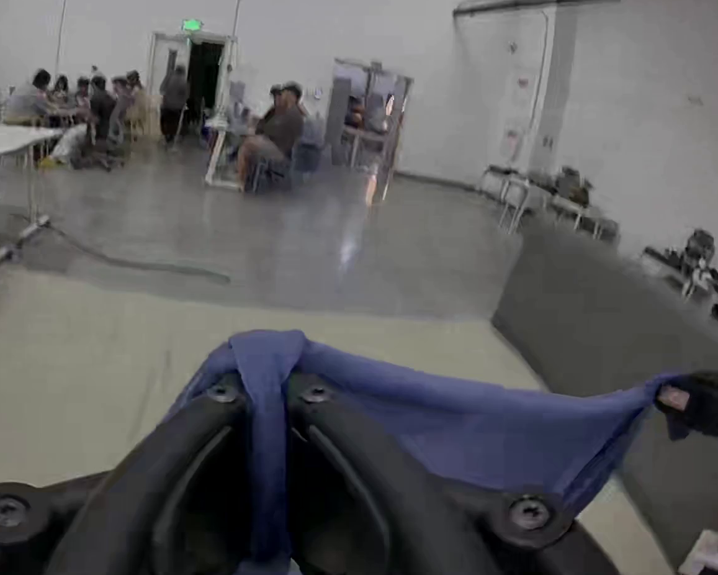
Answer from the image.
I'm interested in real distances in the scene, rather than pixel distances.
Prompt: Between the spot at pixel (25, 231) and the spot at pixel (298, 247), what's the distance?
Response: 2.18m

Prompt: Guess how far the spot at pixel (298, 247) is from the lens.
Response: 2.98m

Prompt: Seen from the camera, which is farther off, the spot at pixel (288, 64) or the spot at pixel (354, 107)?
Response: the spot at pixel (354, 107)

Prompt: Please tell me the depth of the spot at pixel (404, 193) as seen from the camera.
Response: 6.08m

